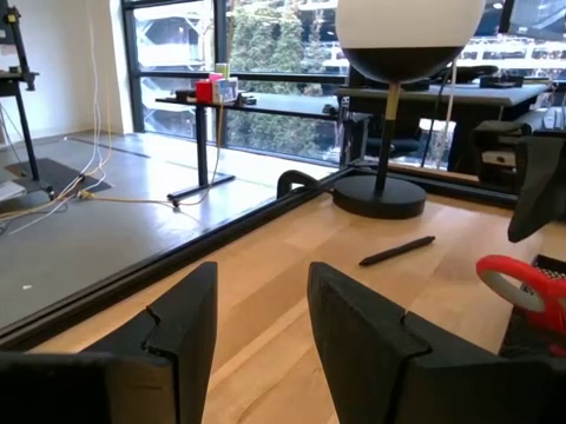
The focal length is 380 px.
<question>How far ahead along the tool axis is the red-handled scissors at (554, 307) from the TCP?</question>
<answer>7.7 cm.</answer>
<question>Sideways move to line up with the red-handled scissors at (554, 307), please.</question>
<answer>16.4 cm right.</answer>
